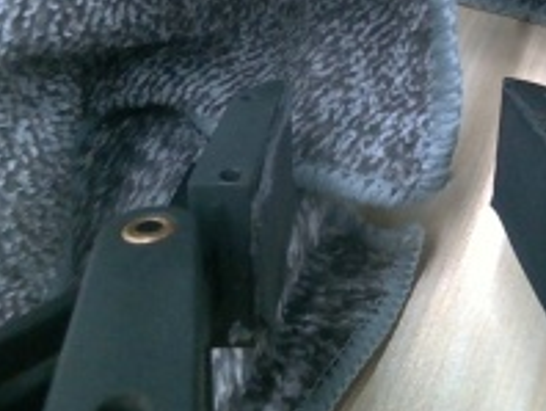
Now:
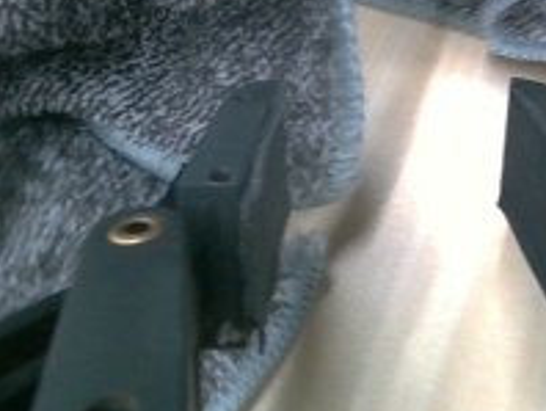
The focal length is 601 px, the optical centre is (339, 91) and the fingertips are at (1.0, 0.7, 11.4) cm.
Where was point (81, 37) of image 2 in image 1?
[185, 31]
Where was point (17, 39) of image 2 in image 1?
[131, 32]
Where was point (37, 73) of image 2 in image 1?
[143, 66]
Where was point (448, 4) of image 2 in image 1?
out of view
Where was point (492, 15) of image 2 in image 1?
out of view
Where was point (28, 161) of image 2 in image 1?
[134, 151]
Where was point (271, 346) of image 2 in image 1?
[371, 332]
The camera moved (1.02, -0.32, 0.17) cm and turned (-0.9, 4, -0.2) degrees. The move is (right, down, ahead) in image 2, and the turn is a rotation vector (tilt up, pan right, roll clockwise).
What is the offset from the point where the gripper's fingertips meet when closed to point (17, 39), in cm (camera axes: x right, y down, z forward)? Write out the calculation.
Same point in image 1: (131, 32)
Lens distortion: small
With the camera's turn undone = (131, 32) rotated by (0.9, -4, 0.2) degrees = (83, 20)
Shift in x = 83 − 17 = 66 px
Pixels from centre = 83 − 339 = -256 px
Depth = (focal length × move right − pixels from centre × move ahead) ÷ shift = (601 × 1.02 − (-256) × 0.17) ÷ 66 = (613.02 − (-43.52)) ÷ 66 = 656.54 ÷ 66 = 9.9 cm
Right of the camera = (x − centre x) × depth ÷ focal length = (17 − 339) × 9.9 ÷ 601 = -5.3 cm
Down from the camera = (y − centre y) × depth ÷ focal length = (39 − 91) × 9.9 ÷ 601 = -0.9 cm
Offset = (right, down, depth) − fingertips = (-5.3, -0.9, 9.9) − (1.0, 0.7, 11.4) = (-6.3, -1.6, -1.5) cm
Would the fingertips close on that exact spot? no
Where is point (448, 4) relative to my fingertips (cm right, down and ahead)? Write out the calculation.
Same point in image 1: out of view, so can't triangulate
Estimated depth ≈ 15.6 cm
Right of the camera = (x − centre x) × depth ÷ focal length = (448 − 339) × 15.6 ÷ 601 = 2.8 cm
Down from the camera = (y − centre y) × depth ÷ focal length = (4 − 91) × 15.6 ÷ 601 = -2.3 cm
Offset = (right, down, depth) − fingertips = (2.8, -2.3, 15.6) − (1.0, 0.7, 11.4) = (1.8, -3.0, 4.2) cm
Would the fingertips close on that exact spot? no
